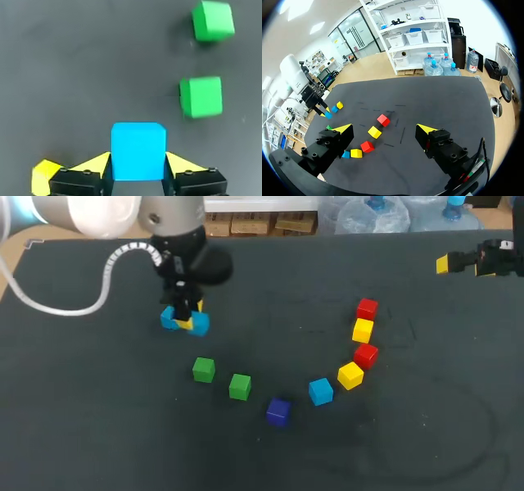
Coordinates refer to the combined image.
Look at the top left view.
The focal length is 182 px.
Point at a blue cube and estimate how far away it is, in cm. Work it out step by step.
Position in the image: (137, 150)
Endpoints: (110, 151), (166, 151)
Apparent span = 166 - 110 = 56 px
Real span ≈ 3.1 cm
Depth = focal length * real span / apparent span = 182 * 3.1 / 56 = 10.1 cm
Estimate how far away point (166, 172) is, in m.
0.09
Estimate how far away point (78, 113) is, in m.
0.17
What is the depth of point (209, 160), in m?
0.17
